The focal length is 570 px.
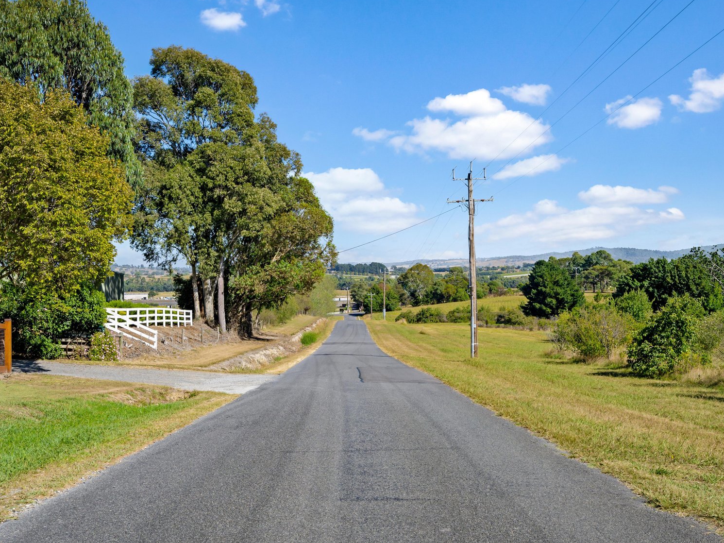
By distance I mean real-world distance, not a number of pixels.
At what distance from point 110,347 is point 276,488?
20536mm

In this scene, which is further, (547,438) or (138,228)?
(138,228)

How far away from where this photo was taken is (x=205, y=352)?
32.7 meters

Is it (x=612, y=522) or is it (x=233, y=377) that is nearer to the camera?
(x=612, y=522)

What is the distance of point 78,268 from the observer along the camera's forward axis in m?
19.3

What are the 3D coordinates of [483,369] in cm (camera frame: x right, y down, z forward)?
(540, 434, 2570)

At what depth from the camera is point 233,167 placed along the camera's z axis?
38.7m

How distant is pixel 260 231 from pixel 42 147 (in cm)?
2275

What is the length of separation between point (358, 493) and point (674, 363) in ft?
69.9

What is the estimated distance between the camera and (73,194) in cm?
1779

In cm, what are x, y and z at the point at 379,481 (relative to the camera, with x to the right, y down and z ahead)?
(21, 250, 691)

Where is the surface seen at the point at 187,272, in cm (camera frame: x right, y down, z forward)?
(-1627, 10, 5299)

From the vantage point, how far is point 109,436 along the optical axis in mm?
9903

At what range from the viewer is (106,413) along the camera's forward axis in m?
12.4

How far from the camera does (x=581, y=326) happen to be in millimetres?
32229

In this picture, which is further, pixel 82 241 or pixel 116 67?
pixel 116 67

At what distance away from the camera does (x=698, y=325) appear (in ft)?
75.6

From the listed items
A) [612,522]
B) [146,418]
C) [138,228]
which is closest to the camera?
[612,522]

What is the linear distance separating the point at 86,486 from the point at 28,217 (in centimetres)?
1332

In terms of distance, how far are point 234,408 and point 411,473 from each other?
23.4ft

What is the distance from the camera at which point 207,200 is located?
39.9 meters

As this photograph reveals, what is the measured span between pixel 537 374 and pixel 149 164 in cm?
2871

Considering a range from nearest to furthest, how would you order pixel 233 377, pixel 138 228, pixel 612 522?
pixel 612 522 → pixel 233 377 → pixel 138 228
